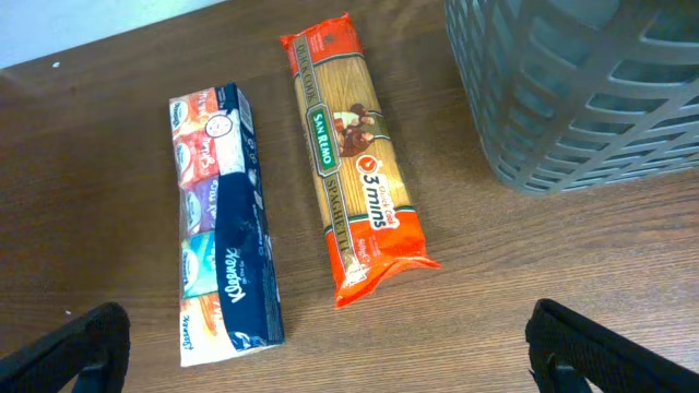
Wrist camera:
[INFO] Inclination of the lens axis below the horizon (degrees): 68
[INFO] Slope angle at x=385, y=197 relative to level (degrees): 17
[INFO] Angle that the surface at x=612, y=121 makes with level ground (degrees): 79
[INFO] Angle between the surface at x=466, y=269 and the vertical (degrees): 90
